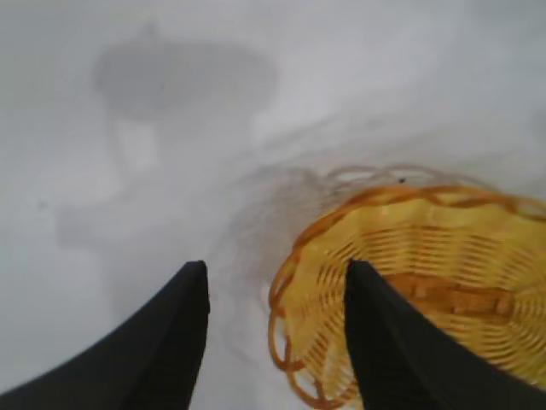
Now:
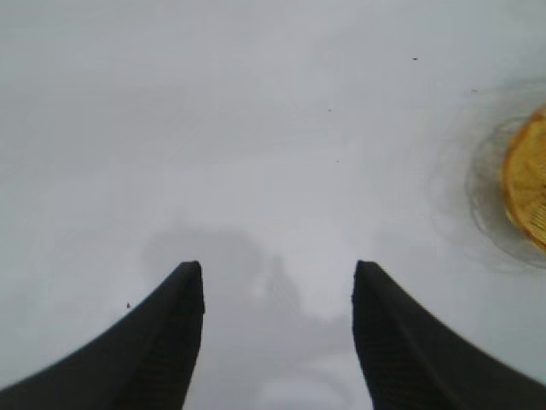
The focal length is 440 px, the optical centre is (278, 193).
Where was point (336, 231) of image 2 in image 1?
out of view
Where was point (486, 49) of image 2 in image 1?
[512, 145]
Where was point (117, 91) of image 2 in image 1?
out of view
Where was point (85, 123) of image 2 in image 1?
out of view
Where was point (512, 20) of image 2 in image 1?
out of view
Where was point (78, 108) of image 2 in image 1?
out of view
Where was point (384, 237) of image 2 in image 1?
out of view
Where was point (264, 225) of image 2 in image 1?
out of view
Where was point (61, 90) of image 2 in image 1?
out of view
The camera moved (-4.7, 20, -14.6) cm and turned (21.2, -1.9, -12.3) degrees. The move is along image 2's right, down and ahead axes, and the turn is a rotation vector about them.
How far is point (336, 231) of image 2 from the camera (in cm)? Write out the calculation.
Match in image 1: out of view, so can't triangulate
Depth ≈ 33.2 cm
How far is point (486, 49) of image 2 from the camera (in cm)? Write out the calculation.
Match in image 1: (512, 145)
Lens distortion: small
Corrected for the turn = (512, 145) rotated by (-21.2, 1.9, 12.3) degrees = (531, 368)
Disparity in y = 368 − 49 = 319 px
Pixels from centre = 368 − 193 = 175 px
Depth = (focal length × move down − pixels from centre × move ahead) / disparity = (440 × 20 − 175 × (-14.6)) / 319 = (8800 − (-2555)) / 319 = 11355 / 319 = 35.6 cm
